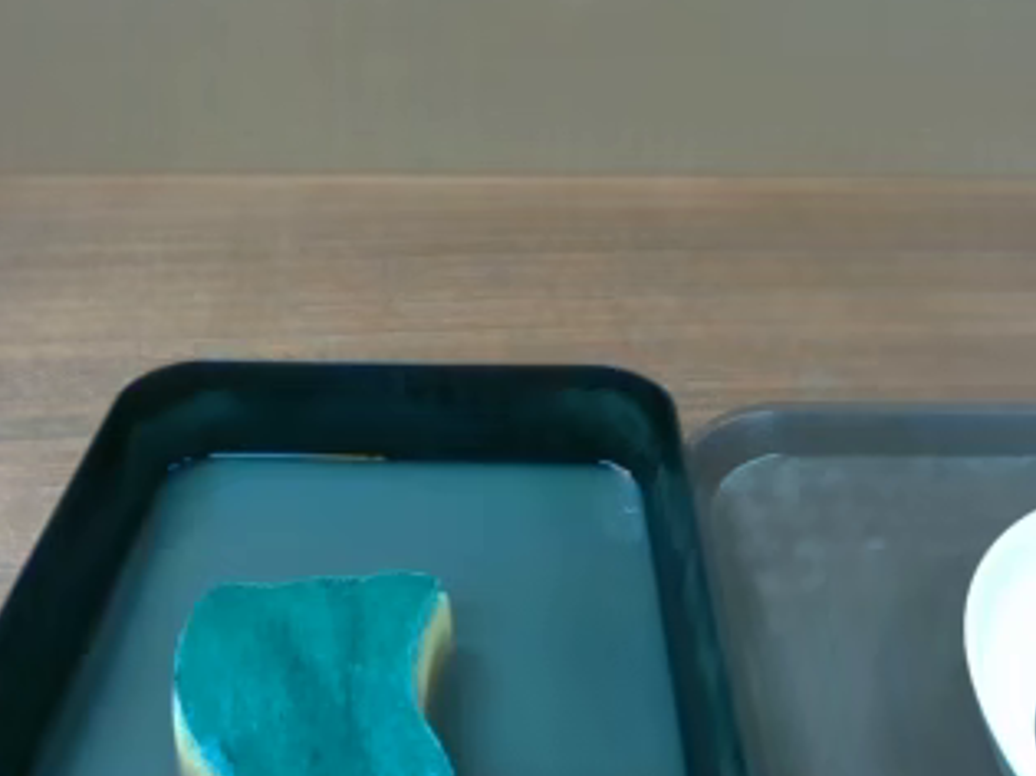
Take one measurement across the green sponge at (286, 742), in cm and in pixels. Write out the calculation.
Actual span ≈ 5.9 cm
Opposite edges: (180, 751), (432, 732)
Apparent span = sqrt((432 - 180)^2 + (751 - 732)^2) = 253 px
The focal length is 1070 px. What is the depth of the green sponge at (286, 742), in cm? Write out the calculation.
Depth = focal length * actual span / apparent span = 1070 * 5.9 / 253 = 25.0 cm
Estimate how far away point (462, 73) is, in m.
0.596
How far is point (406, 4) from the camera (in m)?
0.577
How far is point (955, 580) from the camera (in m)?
0.340
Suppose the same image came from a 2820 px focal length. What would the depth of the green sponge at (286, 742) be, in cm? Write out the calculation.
Depth = focal length * actual span / apparent span = 2820 * 5.9 / 253 = 65.8 cm
